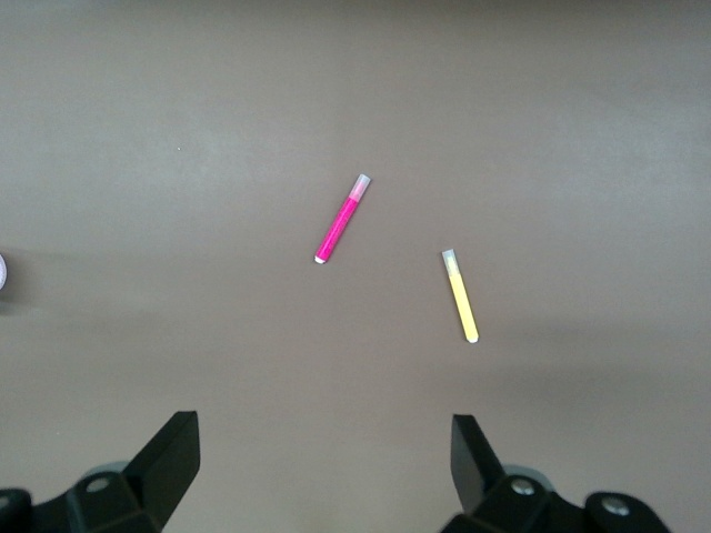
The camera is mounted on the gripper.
Question: left or right of the jaws: the yellow pen at (450, 260)
Answer: right

Question: to point at the magenta pen at (349, 205) how must the gripper move in left right and up down
Report lengths in centimeters. Number only. Positive means right and up.
Answer: [0, 9]

Question: What is the remaining forward travel for the fingers to reach the yellow pen at (450, 260) in centimeters? Number only.
Answer: 42

